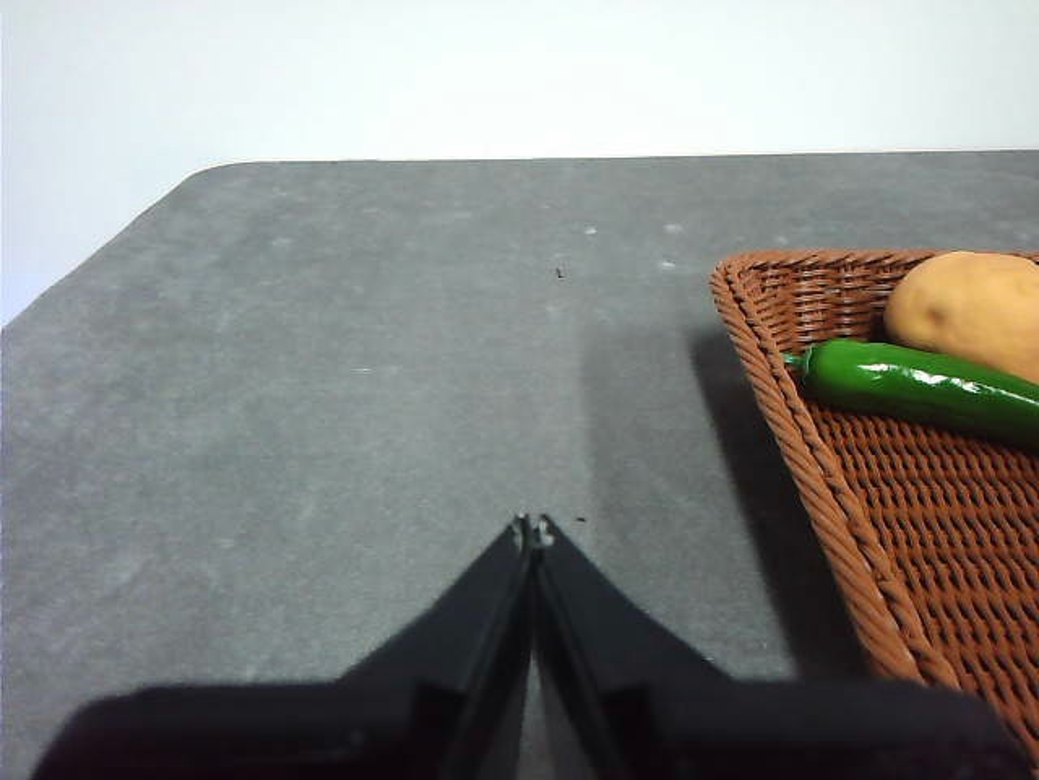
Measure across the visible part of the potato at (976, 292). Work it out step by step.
Actual span ≈ 5.0 cm
Opposite edges: (958, 356), (988, 255)
Apparent span = √((988 - 958)² + (356 - 255)²) = 105 px
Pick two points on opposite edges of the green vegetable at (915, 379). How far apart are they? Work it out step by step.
Actual span ≈ 3.2 cm
Opposite edges: (907, 419), (922, 351)
Apparent span = √((922 - 907)² + (419 - 351)²) = 70 px
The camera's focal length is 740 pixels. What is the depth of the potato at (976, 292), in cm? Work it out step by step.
Depth = focal length · actual span / apparent span = 740 · 5.0 / 105 = 35.2 cm
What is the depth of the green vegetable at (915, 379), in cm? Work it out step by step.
Depth = focal length · actual span / apparent span = 740 · 3.2 / 70 = 33.8 cm
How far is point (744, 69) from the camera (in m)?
0.71
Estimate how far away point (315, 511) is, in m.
0.32
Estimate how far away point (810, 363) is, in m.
0.35
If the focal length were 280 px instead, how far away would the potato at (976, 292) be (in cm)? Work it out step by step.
Depth = focal length · actual span / apparent span = 280 · 5.0 / 105 = 13.3 cm
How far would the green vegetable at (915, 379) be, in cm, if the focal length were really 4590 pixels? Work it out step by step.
Depth = focal length · actual span / apparent span = 4590 · 3.2 / 70 = 209.8 cm
